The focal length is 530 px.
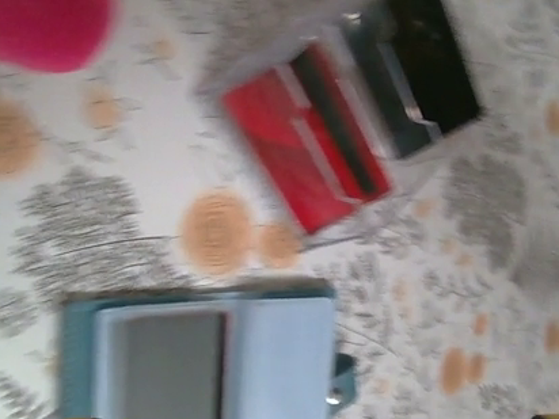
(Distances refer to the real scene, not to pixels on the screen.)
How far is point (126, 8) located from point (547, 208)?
0.47 meters

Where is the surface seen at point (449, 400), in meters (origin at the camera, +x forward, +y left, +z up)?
(0.416, -0.140, -0.157)

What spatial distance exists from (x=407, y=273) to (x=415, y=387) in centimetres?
8.8

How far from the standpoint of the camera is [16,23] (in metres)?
0.14

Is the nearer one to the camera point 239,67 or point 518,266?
point 239,67

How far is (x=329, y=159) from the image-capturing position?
0.882 ft

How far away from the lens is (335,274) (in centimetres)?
32.1

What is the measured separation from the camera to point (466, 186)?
42.8cm

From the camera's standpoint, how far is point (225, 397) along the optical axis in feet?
0.83

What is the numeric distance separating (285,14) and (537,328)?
42.9 cm

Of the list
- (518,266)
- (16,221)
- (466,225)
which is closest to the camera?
(16,221)

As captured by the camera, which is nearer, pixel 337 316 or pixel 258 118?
pixel 258 118

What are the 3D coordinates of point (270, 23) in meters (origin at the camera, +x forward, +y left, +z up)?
(0.286, 0.004, 0.098)

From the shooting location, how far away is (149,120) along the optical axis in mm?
240

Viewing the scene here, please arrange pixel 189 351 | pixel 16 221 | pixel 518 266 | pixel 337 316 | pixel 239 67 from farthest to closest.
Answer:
pixel 518 266 > pixel 337 316 > pixel 239 67 > pixel 189 351 > pixel 16 221

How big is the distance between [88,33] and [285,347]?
0.607ft

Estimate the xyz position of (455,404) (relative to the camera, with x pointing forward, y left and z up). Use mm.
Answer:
(421, -146, -162)

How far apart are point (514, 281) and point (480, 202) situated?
10.5 cm

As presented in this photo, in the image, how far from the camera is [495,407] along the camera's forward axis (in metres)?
0.47

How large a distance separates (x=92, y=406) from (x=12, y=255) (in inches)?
2.69

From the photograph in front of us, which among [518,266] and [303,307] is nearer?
[303,307]

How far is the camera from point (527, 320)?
0.52m

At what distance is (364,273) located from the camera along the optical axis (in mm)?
340
